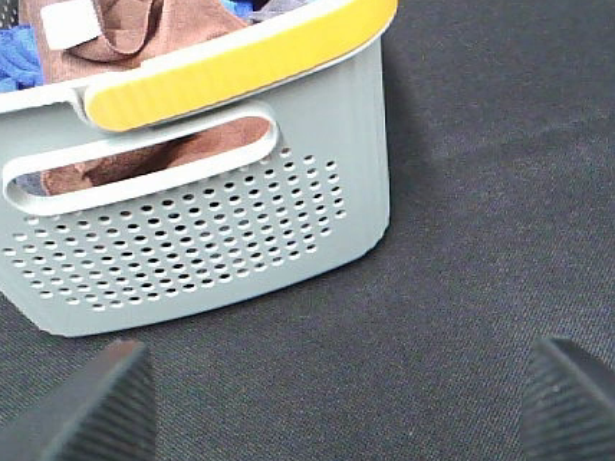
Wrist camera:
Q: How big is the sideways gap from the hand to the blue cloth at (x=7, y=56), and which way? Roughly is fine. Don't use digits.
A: Left: twenty-two centimetres
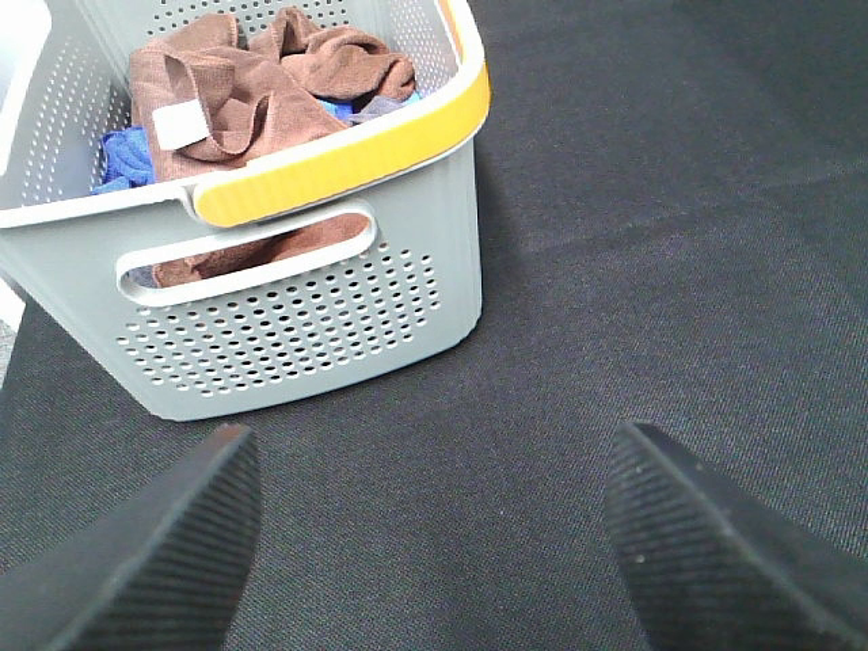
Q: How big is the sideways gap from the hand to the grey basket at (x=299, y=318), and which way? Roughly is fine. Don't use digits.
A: Left: seven centimetres
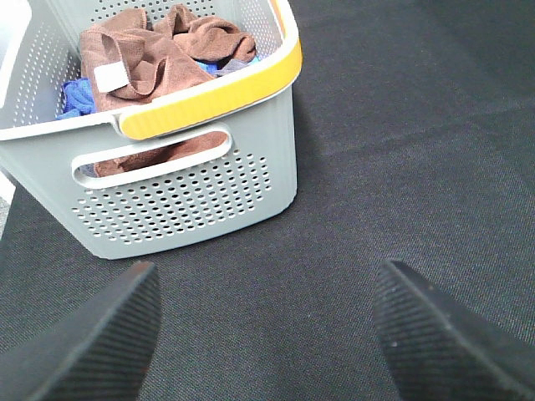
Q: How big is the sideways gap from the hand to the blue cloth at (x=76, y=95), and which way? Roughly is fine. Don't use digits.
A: Left: twenty-one centimetres
